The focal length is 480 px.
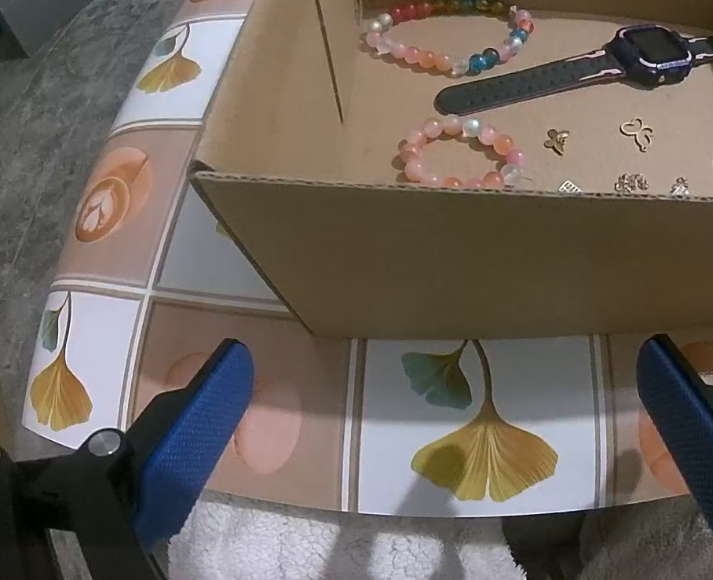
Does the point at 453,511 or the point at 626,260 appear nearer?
the point at 626,260

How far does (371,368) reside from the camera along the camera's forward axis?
18.9cm

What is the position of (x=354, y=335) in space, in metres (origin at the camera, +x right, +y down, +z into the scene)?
(-0.001, 0.018, 0.192)

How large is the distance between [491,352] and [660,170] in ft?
0.426

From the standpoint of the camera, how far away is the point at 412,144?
0.224 m

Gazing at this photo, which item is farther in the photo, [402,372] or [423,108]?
[423,108]

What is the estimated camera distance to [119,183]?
0.784 feet

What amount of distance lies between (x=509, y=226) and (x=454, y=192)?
0.69 inches

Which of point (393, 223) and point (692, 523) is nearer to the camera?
point (393, 223)

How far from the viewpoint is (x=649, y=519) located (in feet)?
0.745

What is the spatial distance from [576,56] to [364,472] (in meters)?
0.238

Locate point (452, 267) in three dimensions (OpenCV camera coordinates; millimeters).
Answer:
(24, -6, 120)

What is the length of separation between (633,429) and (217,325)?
0.573ft

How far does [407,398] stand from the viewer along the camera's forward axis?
7.19 inches

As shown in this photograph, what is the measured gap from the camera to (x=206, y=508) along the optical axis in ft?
0.655

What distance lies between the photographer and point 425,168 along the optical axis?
0.723ft

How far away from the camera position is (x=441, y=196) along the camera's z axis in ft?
0.290

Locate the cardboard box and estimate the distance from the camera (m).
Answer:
(601, 261), 0.109 m
